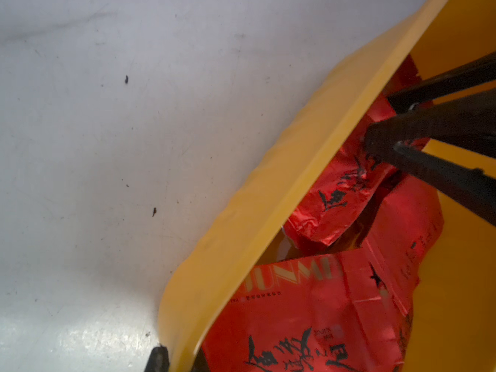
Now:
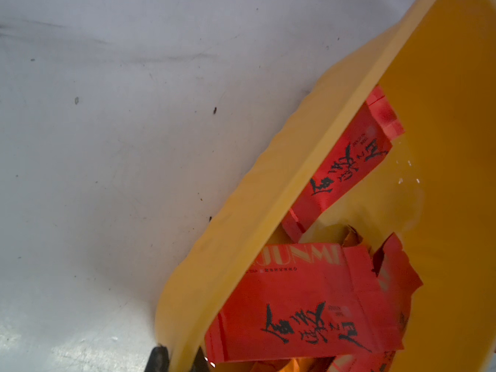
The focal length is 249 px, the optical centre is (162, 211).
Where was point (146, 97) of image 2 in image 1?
[36, 79]
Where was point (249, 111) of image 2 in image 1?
[171, 72]
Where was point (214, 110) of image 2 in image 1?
[126, 79]
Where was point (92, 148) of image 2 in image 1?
out of view
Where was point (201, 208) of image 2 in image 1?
[129, 195]
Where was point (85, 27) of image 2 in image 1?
out of view
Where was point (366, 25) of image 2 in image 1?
out of view
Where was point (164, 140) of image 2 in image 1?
[68, 125]
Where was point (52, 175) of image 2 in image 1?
out of view
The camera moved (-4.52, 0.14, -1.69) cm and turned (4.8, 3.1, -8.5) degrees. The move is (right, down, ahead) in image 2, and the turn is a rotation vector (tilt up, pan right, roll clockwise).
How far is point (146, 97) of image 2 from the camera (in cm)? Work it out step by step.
In image 1: (36, 79)
Lens distortion: small, but non-square pixels can throw off triangulation
Estimated depth ≈ 12.8 cm
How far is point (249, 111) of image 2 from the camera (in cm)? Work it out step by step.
In image 1: (171, 72)
Lens distortion: small, but non-square pixels can throw off triangulation
Estimated depth ≈ 14.8 cm
